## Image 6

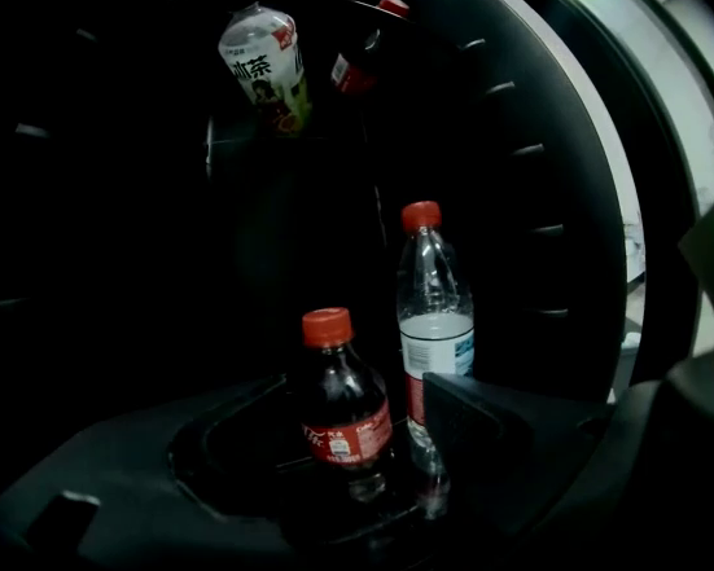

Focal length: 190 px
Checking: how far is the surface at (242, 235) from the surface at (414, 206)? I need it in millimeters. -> 242 mm
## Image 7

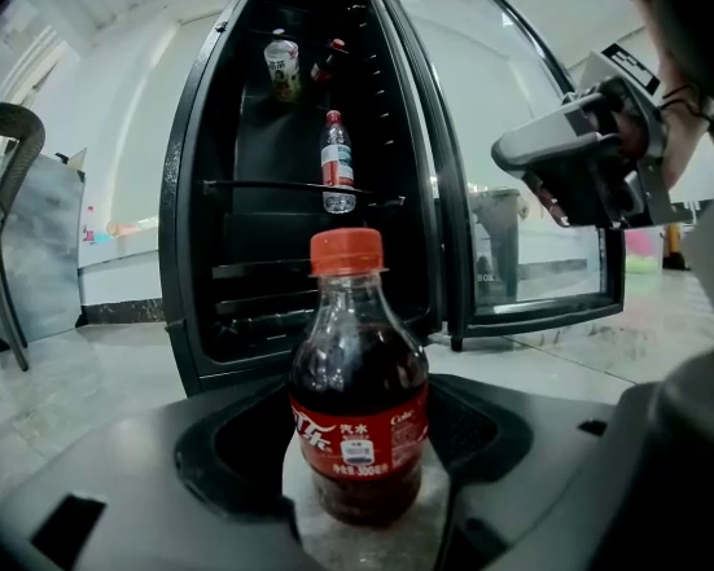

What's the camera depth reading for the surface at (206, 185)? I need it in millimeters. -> 185 mm
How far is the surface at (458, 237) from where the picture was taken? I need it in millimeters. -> 260 mm
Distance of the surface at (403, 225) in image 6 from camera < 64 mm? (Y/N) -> N
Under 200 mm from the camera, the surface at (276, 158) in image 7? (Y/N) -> N
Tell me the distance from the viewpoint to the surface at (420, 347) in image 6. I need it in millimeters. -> 149 mm
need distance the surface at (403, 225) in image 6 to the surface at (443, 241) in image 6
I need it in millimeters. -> 36 mm
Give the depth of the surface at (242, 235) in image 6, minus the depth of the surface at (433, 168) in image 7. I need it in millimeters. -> -44 mm
